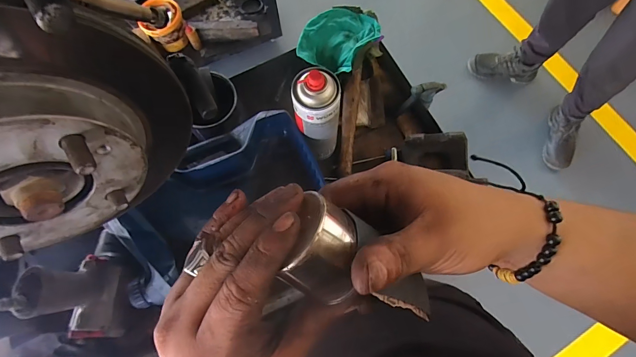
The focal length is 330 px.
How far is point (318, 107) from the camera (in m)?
0.468
